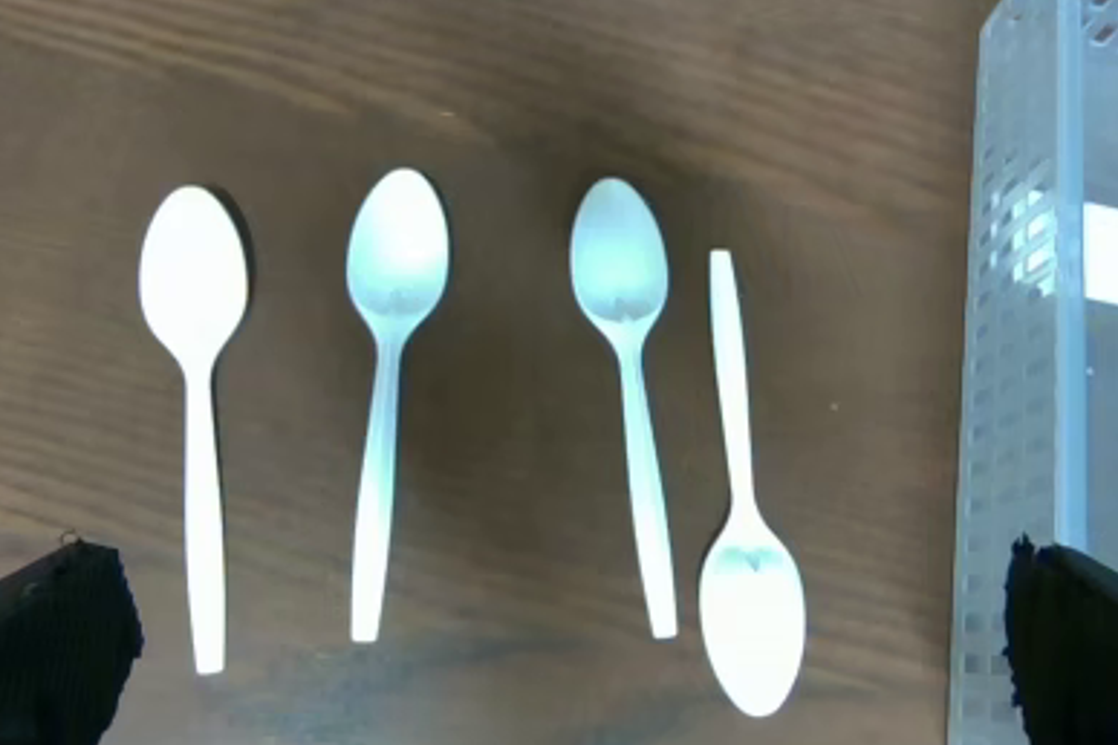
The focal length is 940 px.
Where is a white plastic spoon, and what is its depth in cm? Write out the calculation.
Location: (195, 272)
Endpoints: (193, 189), (193, 668)
Size in pixels = 668 - 189 = 479 px
Actual size: about 16.7 cm
Depth = focal length * actual size / size in pixels = 940 * 16.7 / 479 = 32.8 cm
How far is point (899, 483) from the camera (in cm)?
35.1
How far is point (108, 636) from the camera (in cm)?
9.2
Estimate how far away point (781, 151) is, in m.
0.40
